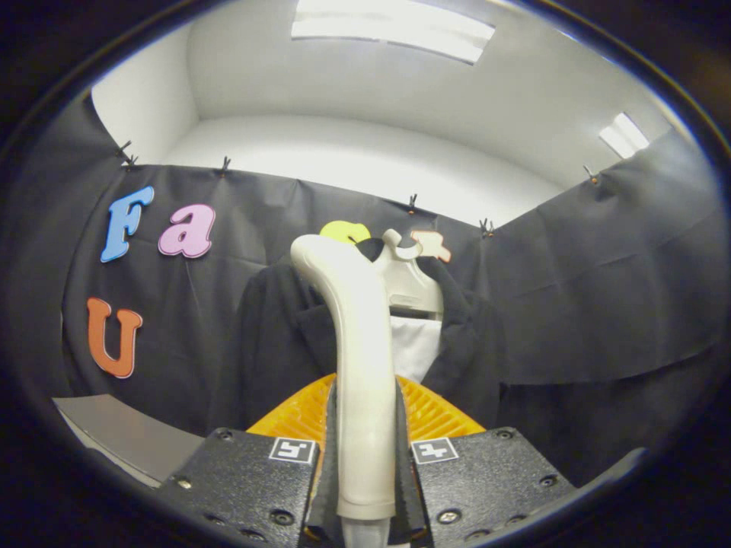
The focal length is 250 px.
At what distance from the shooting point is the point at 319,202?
0.854 metres

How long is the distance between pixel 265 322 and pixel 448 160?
1675 mm

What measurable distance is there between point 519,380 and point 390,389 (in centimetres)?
82.5

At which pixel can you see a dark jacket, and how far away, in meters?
(272, 342), 0.234 meters

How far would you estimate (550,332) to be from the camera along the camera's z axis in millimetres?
598

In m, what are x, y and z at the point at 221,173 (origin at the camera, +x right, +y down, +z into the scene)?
(-0.568, -0.451, 0.760)

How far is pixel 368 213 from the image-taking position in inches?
36.10

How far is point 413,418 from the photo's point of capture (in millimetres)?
88

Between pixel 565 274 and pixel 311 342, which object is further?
pixel 565 274

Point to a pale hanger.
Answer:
(409,281)

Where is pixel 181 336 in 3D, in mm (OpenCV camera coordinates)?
(-554, 214, 556)

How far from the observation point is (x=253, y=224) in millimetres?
744

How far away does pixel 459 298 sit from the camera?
1.081ft

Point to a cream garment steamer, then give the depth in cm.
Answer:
[357,335], 12.4 cm

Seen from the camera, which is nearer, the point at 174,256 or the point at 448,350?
the point at 448,350

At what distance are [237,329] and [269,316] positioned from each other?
4.8 cm

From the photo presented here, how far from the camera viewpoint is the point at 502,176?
5.082 ft

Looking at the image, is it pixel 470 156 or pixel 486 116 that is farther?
pixel 470 156

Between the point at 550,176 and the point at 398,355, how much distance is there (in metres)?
2.345

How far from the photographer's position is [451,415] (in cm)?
8.4
